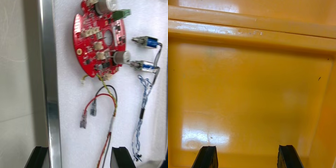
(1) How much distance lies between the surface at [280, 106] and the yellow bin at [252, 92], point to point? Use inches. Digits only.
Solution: 2.5
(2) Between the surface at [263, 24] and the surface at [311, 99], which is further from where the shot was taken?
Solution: surface at [311, 99]
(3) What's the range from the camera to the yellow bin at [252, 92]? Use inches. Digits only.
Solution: 10.2
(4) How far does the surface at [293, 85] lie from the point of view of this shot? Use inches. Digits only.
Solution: 10.3
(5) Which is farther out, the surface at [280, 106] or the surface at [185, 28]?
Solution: surface at [280, 106]
